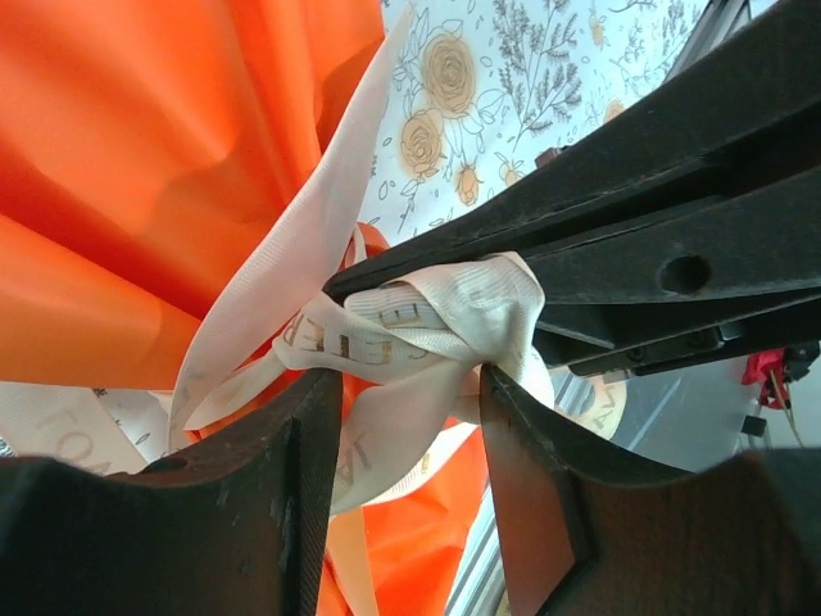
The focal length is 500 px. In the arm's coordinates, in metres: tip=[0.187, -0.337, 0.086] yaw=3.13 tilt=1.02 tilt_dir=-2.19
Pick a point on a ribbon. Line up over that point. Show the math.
Ribbon: pixel (430, 315)
Going straight down, the gripper lands at: (409, 372)
Error right in the picture ~ -0.017 m (as if seen from straight overhead; perspective puts the point's pixel right of the landing spot)
Error up in the picture ~ 0.020 m
Picture right, in the arm's axes = (cos(yaw), sin(yaw)) = (cos(3.13), sin(3.13)) = (-1.000, 0.012)
Picture up, in the arm's axes = (-sin(yaw), cos(yaw)) = (-0.012, -1.000)
Move = error right * picture right + error up * picture up = -0.017 * (-1.000, 0.012) + 0.020 * (-0.012, -1.000) = (0.017, -0.020) m
Goal = tip + move = (0.187, -0.337) + (0.017, -0.020) = (0.204, -0.357) m
Distance to move = sqrt(0.017**2 + (-0.020)**2) = 0.026 m
Lined up before moving (within 0.02 m)? 0.026 >= 0.02, so no
